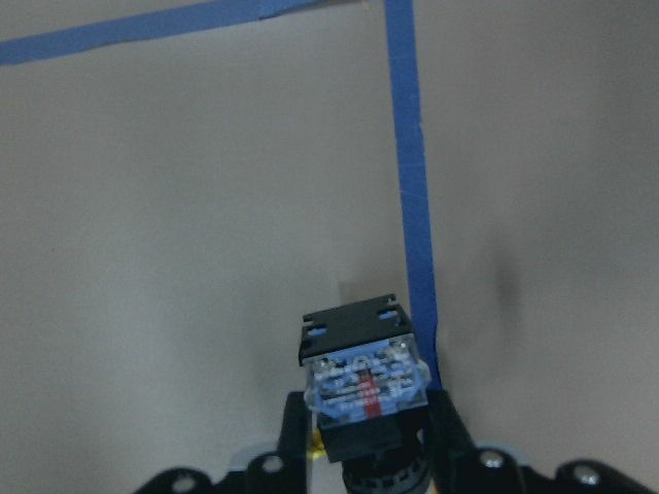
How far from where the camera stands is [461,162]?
17.3cm

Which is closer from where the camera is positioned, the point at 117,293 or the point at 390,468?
the point at 390,468

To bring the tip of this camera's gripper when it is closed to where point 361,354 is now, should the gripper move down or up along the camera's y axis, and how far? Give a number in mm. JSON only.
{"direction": "up", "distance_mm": 27}

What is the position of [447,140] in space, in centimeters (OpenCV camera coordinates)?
(4.2, -3.9, 17.3)

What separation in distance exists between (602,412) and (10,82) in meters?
0.265

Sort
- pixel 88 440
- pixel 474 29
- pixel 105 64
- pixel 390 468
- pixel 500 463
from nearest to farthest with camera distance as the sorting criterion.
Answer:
pixel 500 463, pixel 390 468, pixel 474 29, pixel 105 64, pixel 88 440

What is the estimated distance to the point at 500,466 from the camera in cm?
10.9

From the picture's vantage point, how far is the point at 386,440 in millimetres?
140

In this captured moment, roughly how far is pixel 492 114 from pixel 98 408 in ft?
0.656

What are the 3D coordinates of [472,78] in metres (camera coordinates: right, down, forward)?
(0.050, -0.060, 0.169)

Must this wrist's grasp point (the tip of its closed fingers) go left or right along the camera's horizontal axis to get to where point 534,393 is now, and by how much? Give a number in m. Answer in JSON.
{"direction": "right", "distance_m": 0.064}

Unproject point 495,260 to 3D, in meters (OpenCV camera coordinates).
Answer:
(0.061, 0.004, 0.175)

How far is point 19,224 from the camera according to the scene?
0.661 ft

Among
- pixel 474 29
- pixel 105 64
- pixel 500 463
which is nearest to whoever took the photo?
pixel 500 463

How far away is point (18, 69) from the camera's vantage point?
193mm

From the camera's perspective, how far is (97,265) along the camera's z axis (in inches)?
7.81

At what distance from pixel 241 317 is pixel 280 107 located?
0.274ft

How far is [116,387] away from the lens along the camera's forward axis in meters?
0.204

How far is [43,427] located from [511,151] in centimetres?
22.7

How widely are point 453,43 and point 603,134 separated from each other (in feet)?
0.200

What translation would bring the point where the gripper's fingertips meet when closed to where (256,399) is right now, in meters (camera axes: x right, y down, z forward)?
(-0.042, 0.004, 0.035)

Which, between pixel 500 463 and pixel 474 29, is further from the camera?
pixel 474 29

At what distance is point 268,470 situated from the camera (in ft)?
0.360

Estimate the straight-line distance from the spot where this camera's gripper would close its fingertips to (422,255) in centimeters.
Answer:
6.2

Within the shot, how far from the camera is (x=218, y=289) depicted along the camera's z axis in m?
0.192

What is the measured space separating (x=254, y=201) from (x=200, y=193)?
0.022 meters

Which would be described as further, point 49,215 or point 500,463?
point 49,215
